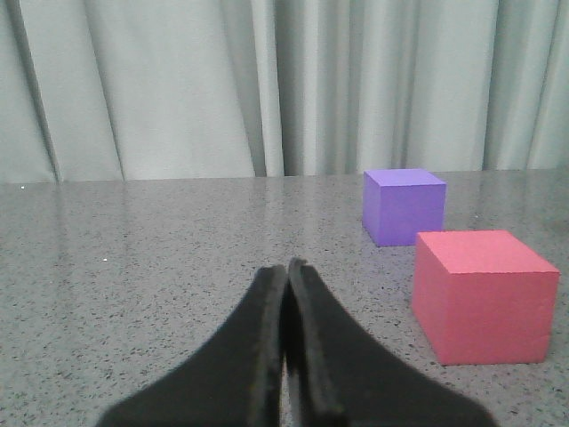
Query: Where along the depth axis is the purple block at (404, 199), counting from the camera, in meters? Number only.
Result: 0.397
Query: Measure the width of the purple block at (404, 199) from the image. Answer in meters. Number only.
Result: 0.081
